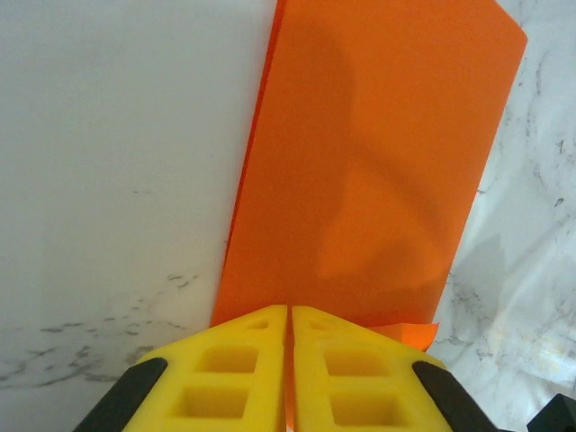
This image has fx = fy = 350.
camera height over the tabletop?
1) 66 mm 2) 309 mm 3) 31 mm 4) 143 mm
1
